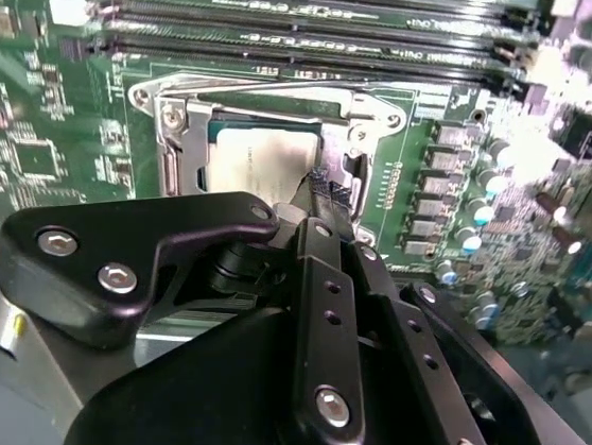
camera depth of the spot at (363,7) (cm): 13.8
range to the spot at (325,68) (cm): 14.8
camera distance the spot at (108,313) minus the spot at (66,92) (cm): -8.7
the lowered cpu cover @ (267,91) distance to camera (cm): 15.2
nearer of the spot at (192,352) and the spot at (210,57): spot at (192,352)
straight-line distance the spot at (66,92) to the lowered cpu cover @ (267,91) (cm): 7.4
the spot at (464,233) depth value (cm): 18.5
